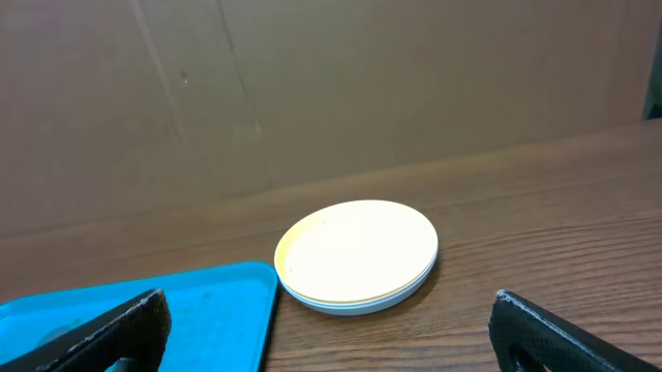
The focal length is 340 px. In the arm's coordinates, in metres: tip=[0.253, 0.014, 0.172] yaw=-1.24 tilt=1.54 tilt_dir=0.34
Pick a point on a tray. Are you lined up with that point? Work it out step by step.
Tray: pixel (221, 298)
Where the gripper would land if lowered vertically: below the picture
Gap right in the picture ≈ -0.169 m
Gap up in the picture ≈ 0.219 m
Picture right, in the arm's axes = (cos(yaw), sin(yaw)) = (cos(-1.24), sin(-1.24)) = (0.325, -0.946)
Picture up, in the arm's axes = (-sin(yaw), cos(yaw)) = (0.946, 0.325)
Move = gap right × picture right + gap up × picture up = -0.169 × (0.325, -0.946) + 0.219 × (0.946, 0.325) = (0.152, 0.231) m
New position = tip + move = (0.253, 0.014) + (0.152, 0.231) = (0.405, 0.245) m
Length of the move = √(0.152² + 0.231²) = 0.277 m
Lined up (within 0.02 m)? 0.277 ≥ 0.02, so no
